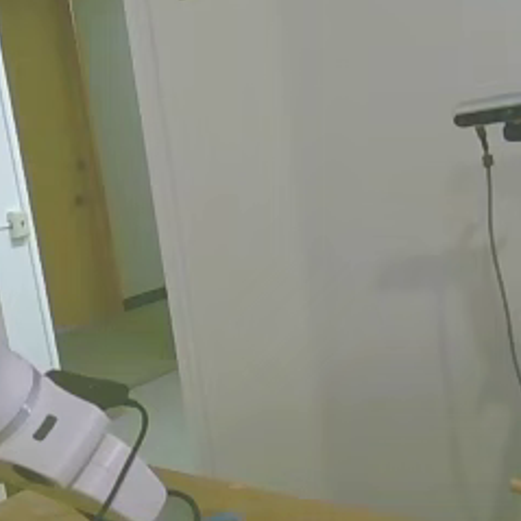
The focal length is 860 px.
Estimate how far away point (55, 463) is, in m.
0.61
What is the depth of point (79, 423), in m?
0.62
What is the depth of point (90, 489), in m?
0.62
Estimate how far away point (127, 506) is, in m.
0.64
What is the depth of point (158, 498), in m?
0.66
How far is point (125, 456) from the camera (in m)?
0.64
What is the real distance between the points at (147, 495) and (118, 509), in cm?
2.7
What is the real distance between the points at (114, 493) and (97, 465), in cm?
2.5
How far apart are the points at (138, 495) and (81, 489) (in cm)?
4.7
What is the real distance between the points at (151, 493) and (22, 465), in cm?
10.0
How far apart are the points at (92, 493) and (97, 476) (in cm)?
1.3
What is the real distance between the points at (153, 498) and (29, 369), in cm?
13.5
